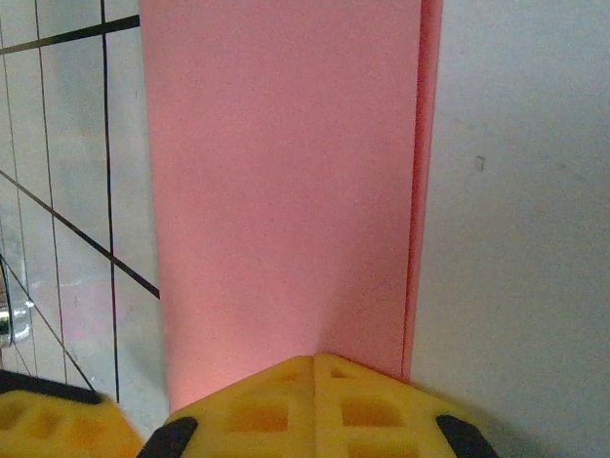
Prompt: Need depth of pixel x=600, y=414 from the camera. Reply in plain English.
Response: Judging by eye, pixel x=600, y=414 is 4.8 centimetres from the camera.

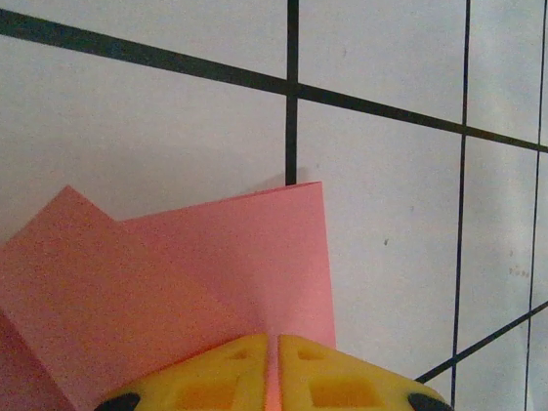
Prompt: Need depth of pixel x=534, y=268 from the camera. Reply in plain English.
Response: Judging by eye, pixel x=534, y=268 is 23.6 centimetres from the camera.

